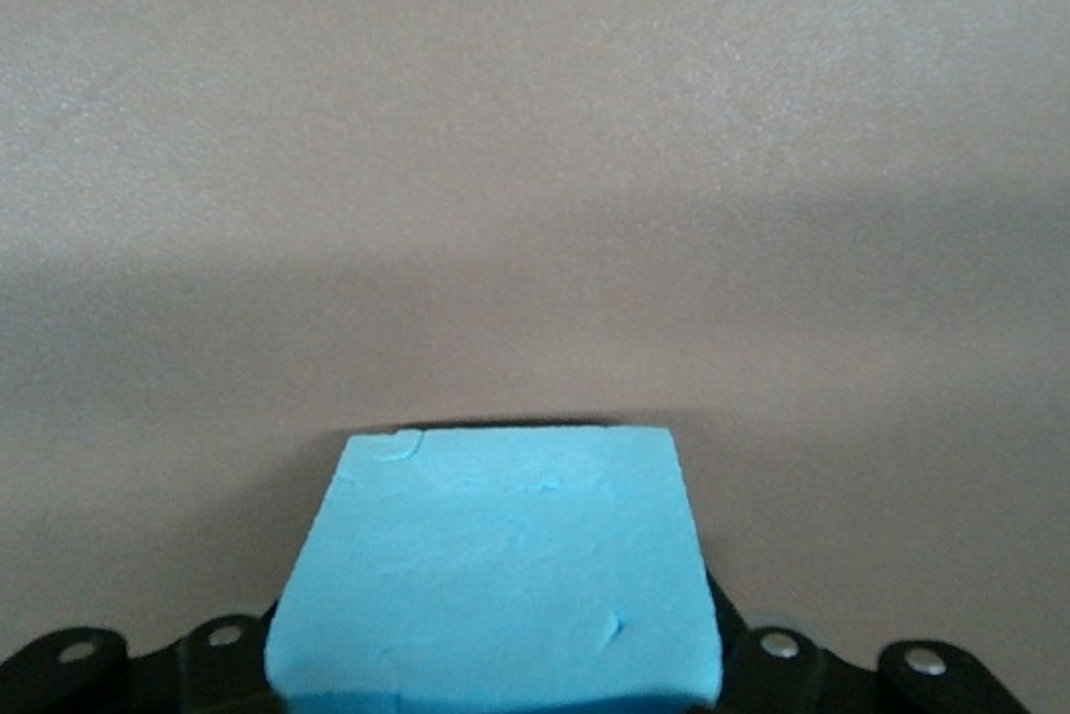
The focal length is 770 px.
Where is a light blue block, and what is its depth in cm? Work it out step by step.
Position in the image: (494, 596)
Edge pixels: (284, 593), (709, 593)
Span in pixels = 709 − 284 = 425 px
Actual span ≈ 6.1 cm
Distance from the camera = focal length × actual span ÷ span in pixels = 770 × 6.1 ÷ 425 = 11.1 cm
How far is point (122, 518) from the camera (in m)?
0.153
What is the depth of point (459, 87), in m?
0.148
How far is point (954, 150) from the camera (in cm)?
15.8
